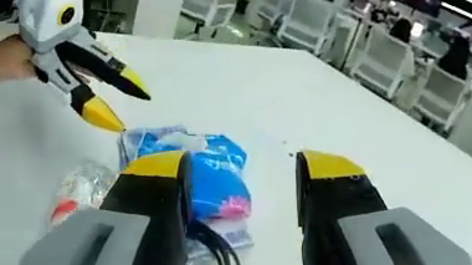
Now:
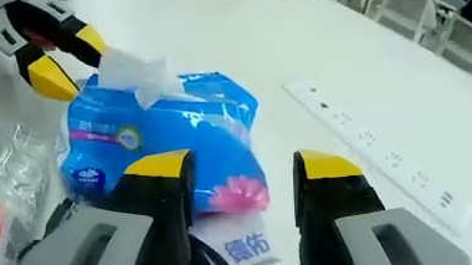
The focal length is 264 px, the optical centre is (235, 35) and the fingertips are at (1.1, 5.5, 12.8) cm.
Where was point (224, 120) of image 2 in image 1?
[228, 165]
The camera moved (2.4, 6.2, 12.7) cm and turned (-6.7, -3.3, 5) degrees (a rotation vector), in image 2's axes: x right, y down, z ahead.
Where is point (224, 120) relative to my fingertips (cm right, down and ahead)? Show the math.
In image 1: (228, 165)
Lens distortion: too large to triangulate
Depth by eye ≈ 14.6 cm
Right of the camera = (x - centre x) · depth / focal length = (224 - 235) · 14.6 / 264 = -0.6 cm
Down from the camera = (y - centre y) · depth / focal length = (120 - 35) · 14.6 / 264 = 4.7 cm
From the fingertips = (right, down, depth) - fingertips = (-0.6, 4.7, 14.6) - (1.1, 5.5, 12.8) = (-1.7, -0.8, 1.8) cm
Between the fingers? no
